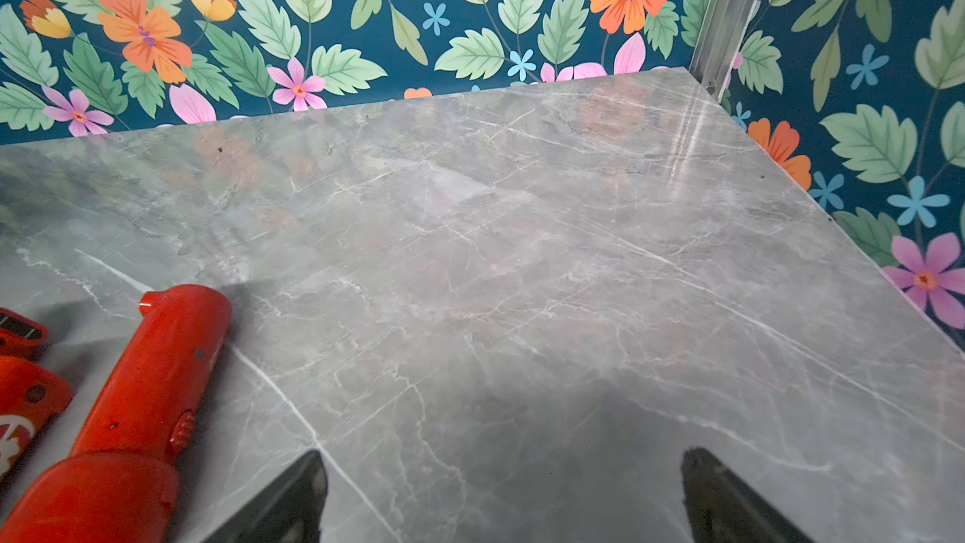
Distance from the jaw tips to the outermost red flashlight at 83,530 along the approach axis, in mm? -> Approximately 11 mm.
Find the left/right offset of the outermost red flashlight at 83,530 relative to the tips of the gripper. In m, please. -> Maybe 0.147 m to the left.
